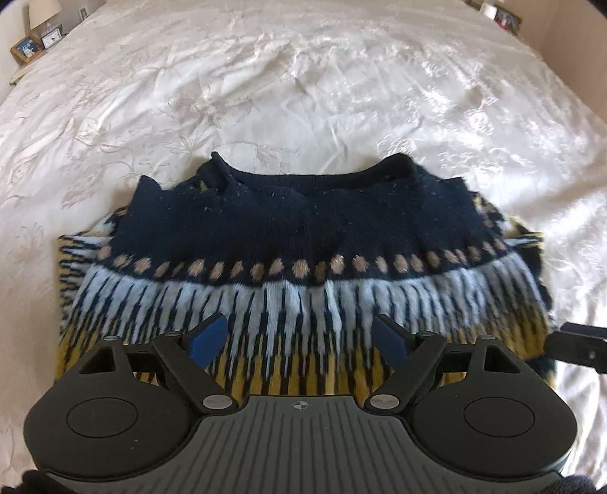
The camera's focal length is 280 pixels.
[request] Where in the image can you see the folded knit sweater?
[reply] x=303, y=243
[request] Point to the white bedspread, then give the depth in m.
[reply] x=303, y=95, 0.292 meters
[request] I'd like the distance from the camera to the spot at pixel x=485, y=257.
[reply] 0.192 meters
